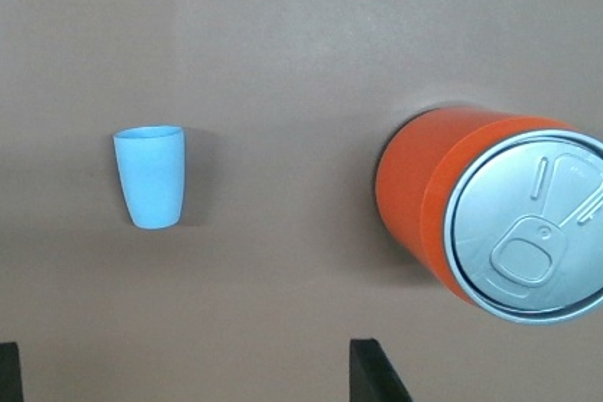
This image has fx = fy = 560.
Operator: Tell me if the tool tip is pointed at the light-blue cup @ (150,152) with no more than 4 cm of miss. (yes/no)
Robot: No.
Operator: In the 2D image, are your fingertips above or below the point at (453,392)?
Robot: Above.
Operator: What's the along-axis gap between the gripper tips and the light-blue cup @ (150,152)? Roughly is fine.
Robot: 43 cm.
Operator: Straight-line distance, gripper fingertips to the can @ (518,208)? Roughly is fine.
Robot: 38 cm.
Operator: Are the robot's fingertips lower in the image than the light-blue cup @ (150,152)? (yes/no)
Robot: Yes.
